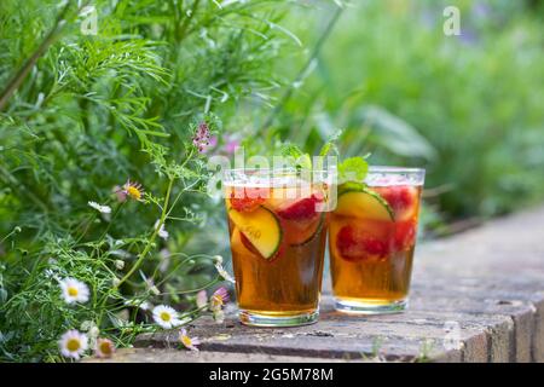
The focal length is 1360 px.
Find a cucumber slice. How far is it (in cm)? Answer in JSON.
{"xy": [364, 204], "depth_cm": 118.0}
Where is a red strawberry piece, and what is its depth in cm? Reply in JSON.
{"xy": [359, 244], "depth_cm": 118.5}
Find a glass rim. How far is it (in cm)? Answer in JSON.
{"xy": [278, 169], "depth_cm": 109.8}
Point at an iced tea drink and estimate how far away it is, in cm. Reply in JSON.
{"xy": [277, 246], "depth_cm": 109.6}
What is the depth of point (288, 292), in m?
1.108
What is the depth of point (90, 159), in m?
1.268
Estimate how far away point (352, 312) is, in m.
1.200
